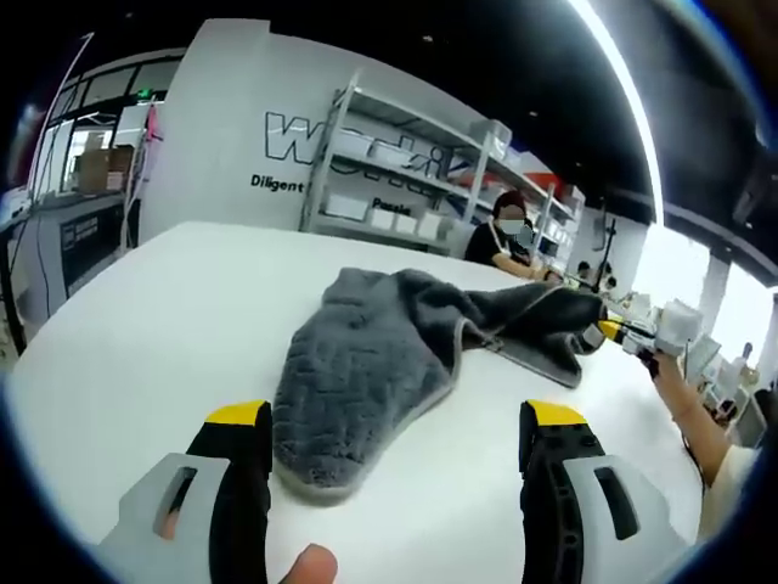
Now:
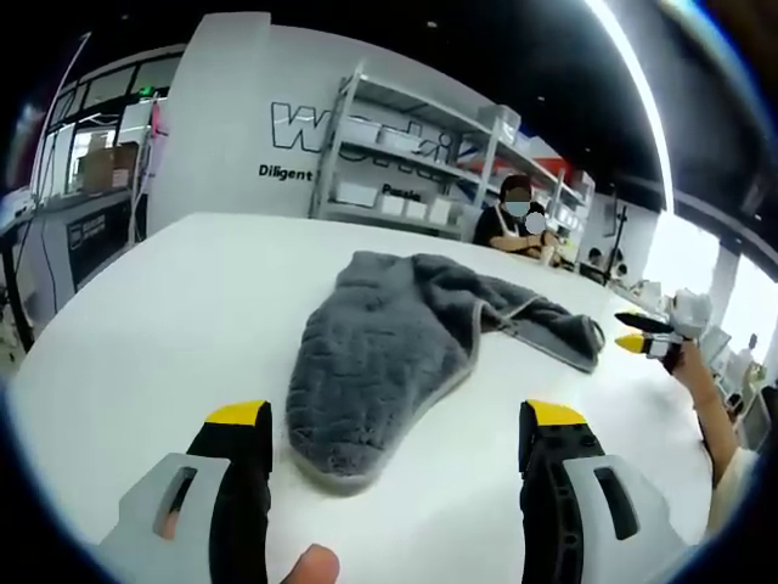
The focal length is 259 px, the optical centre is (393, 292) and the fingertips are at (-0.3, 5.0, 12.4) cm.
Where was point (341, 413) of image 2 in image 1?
[323, 428]
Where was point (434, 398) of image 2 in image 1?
[414, 414]
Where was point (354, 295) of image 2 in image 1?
[339, 312]
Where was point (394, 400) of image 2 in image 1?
[374, 417]
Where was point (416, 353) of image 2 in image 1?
[398, 371]
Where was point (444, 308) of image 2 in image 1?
[427, 325]
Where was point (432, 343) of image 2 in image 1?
[414, 361]
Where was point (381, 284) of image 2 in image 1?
[366, 301]
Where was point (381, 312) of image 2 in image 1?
[364, 329]
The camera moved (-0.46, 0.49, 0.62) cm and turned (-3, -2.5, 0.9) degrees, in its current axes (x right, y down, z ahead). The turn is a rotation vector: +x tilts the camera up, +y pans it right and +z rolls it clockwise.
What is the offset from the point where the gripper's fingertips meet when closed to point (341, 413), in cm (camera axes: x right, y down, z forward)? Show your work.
In image 1: (323, 428)
Lens distortion: too large to triangulate
Estimated depth ≈ 12.6 cm
Right of the camera ≈ -2.8 cm
Down from the camera ≈ 6.5 cm
Offset = (right, down, depth) − fingertips = (-2.8, 6.5, 12.6) − (-0.3, 5.0, 12.4) = (-2.5, 1.5, 0.2) cm
Would closing now pinch that exact spot? maybe
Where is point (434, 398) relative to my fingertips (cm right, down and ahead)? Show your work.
In image 1: (414, 414)
Lens distortion: small
With the camera's turn undone = (414, 414) rotated by (3, 2.5, -0.9) degrees = (427, 398)
Shift in x = 427 − 434 = -7 px, too small to triangulate
Estimated depth ≈ 19.2 cm
Right of the camera ≈ 3.3 cm
Down from the camera ≈ 8.5 cm
Offset = (right, down, depth) − fingertips = (3.3, 8.5, 19.2) − (-0.3, 5.0, 12.4) = (3.6, 3.5, 6.8) cm
Would closing now pinch that exact spot? no
